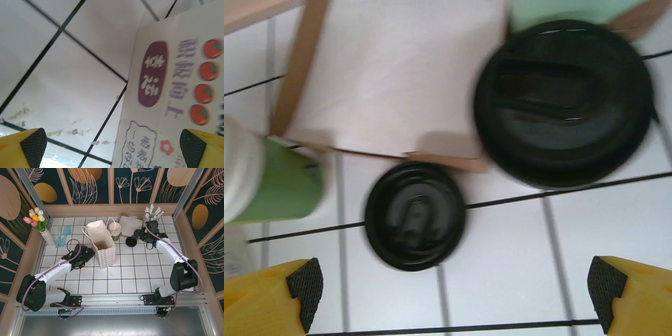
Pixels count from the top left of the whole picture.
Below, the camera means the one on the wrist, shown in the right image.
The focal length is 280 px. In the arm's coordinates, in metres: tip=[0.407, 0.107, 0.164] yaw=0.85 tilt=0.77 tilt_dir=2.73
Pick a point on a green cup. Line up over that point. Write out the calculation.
Green cup: pixel (287, 189)
Going straight down, the gripper lands at: (503, 255)
Error right in the picture ≈ -0.169 m
Error up in the picture ≈ 0.056 m
Picture right, in the arm's axes = (cos(yaw), sin(yaw)) = (cos(0.85), sin(0.85)) = (0.660, 0.751)
Picture up, in the arm's axes = (-sin(yaw), cos(yaw)) = (-0.751, 0.660)
Move = error right · picture right + error up · picture up = -0.169 · (0.660, 0.751) + 0.056 · (-0.751, 0.660) = (-0.154, -0.090) m
Goal = tip + move = (0.407, 0.107) + (-0.154, -0.090) = (0.253, 0.017) m
Length of the move = √((-0.154)² + (-0.090)²) = 0.178 m
Already lined up (within 0.02 m)? 0.178 ≥ 0.02, so no
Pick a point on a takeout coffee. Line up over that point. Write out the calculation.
Takeout coffee: pixel (563, 101)
Going straight down, the gripper lands at: (503, 255)
Error right in the picture ≈ 0.046 m
Error up in the picture ≈ 0.072 m
Picture right, in the arm's axes = (cos(yaw), sin(yaw)) = (cos(0.85), sin(0.85)) = (0.660, 0.751)
Picture up, in the arm's axes = (-sin(yaw), cos(yaw)) = (-0.751, 0.660)
Move = error right · picture right + error up · picture up = 0.046 · (0.660, 0.751) + 0.072 · (-0.751, 0.660) = (-0.024, 0.082) m
Goal = tip + move = (0.407, 0.107) + (-0.024, 0.082) = (0.383, 0.189) m
Length of the move = √((-0.024)² + 0.082²) = 0.085 m
Already lined up (within 0.02 m)? 0.085 ≥ 0.02, so no
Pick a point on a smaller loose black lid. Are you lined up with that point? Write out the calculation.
Smaller loose black lid: pixel (414, 216)
Going straight down, the gripper lands at: (503, 255)
Error right in the picture ≈ -0.072 m
Error up in the picture ≈ 0.035 m
Picture right, in the arm's axes = (cos(yaw), sin(yaw)) = (cos(0.85), sin(0.85)) = (0.660, 0.751)
Picture up, in the arm's axes = (-sin(yaw), cos(yaw)) = (-0.751, 0.660)
Move = error right · picture right + error up · picture up = -0.072 · (0.660, 0.751) + 0.035 · (-0.751, 0.660) = (-0.074, -0.031) m
Goal = tip + move = (0.407, 0.107) + (-0.074, -0.031) = (0.333, 0.076) m
Length of the move = √((-0.074)² + (-0.031)²) = 0.080 m
Lined up (within 0.02 m)? 0.080 ≥ 0.02, so no
